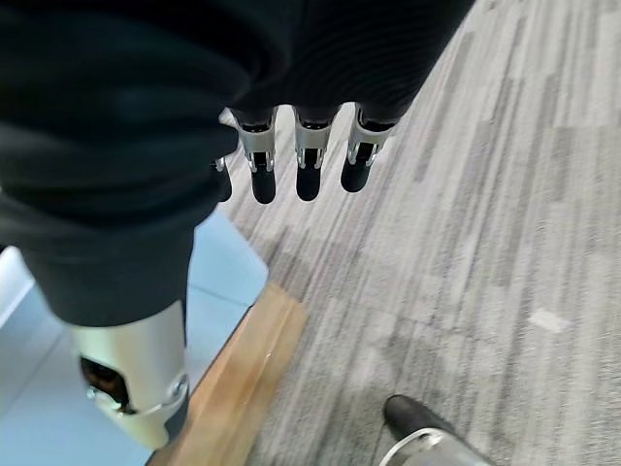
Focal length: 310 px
(1) Which object, the spot at pixel [397, 153] or the spot at pixel [597, 304], has more distance to the camera?
Solution: the spot at pixel [397, 153]
(2) Determine whether the spot at pixel [317, 400] is positioned farther from the camera than the spot at pixel [112, 26].
Solution: yep
(3) What's the extra depth of the spot at pixel [520, 279] beyond the spot at pixel [578, 359]?
Solution: ~74 mm
(4) Between the spot at pixel [578, 359] and the spot at pixel [317, 400], how far is it?
Solution: ~415 mm
(5) Distance between the spot at pixel [520, 279] and the spot at pixel [397, 153] please
Solution: ~386 mm
(6) Camera distance of the spot at pixel [568, 354]?
Solution: ~463 mm
